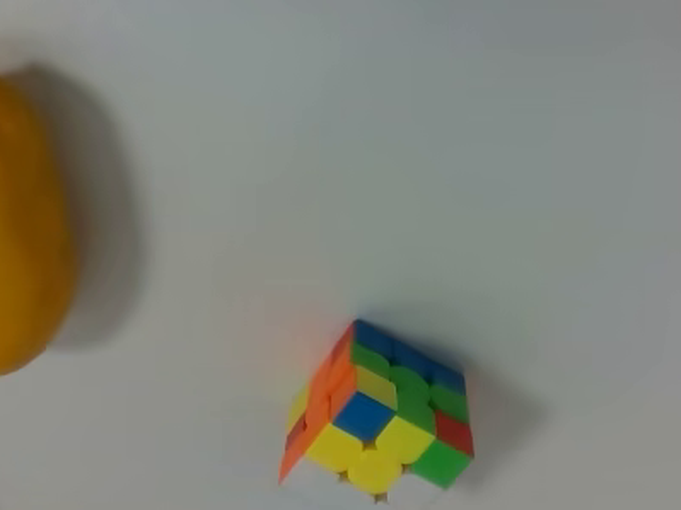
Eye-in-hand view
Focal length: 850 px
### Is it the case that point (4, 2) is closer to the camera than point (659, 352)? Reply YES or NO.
YES.

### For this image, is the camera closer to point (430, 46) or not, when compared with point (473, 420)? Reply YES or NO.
YES.

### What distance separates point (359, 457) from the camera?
Around 358 mm.

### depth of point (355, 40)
Around 319 mm.

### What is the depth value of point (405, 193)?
Around 355 mm.

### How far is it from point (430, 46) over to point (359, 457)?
Around 170 mm.

